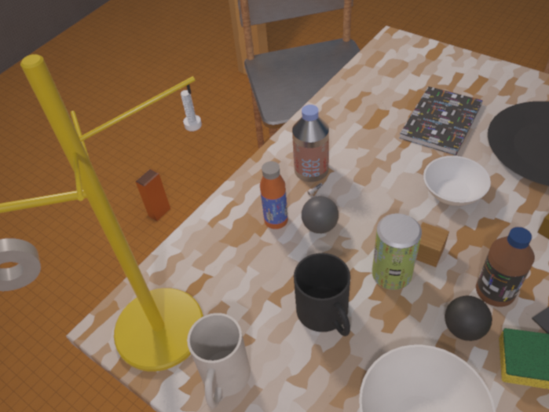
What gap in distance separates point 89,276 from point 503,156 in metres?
1.535

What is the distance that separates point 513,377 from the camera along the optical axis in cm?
74.8

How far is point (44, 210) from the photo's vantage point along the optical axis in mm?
2253

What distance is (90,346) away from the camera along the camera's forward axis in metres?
0.848

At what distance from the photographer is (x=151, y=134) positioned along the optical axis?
2.527 meters

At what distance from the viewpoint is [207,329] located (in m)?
0.762

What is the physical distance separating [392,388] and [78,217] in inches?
69.36

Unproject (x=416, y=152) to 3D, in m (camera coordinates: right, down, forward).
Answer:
(0.284, -0.106, 1.082)

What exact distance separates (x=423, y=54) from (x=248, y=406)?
0.928m

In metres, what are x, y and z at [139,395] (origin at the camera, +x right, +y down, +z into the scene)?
(-0.202, 0.284, 0.800)

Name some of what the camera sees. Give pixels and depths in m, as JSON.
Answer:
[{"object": "mug", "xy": [323, 285], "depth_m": 0.882}, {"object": "bottle", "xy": [310, 145], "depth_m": 0.978}]

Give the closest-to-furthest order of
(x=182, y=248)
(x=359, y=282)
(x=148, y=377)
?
(x=148, y=377), (x=359, y=282), (x=182, y=248)

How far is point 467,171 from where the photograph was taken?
1.013m

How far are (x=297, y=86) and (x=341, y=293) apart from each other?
128.4 cm

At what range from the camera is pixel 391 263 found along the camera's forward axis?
821 mm

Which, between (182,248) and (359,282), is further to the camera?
(182,248)

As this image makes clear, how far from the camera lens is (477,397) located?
2.357ft
